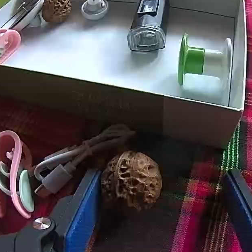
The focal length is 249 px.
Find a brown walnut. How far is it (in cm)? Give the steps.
Position in the image: (131, 180)
Opposite edges: (101, 180), (162, 180)
Span in the image = 162 - 101 = 61 px
Real span ≈ 2.7 cm
Distance from the camera = focal length · real span / span in the image = 249 · 2.7 / 61 = 11.0 cm
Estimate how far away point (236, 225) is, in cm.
9.3
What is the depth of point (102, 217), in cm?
11.3
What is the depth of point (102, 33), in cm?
20.3
